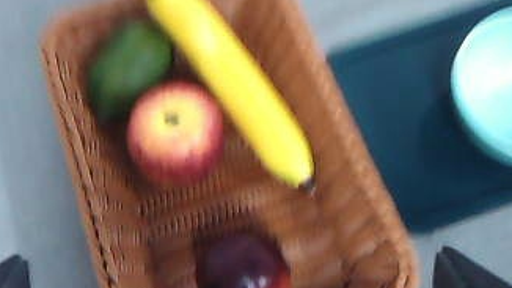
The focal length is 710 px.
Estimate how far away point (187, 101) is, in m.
0.49
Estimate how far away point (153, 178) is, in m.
0.50
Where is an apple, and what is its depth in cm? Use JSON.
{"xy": [176, 121], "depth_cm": 48.4}
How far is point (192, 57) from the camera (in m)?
0.53
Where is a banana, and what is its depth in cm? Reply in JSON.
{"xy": [197, 27], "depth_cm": 52.8}
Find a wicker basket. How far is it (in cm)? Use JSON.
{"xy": [343, 240], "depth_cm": 50.5}
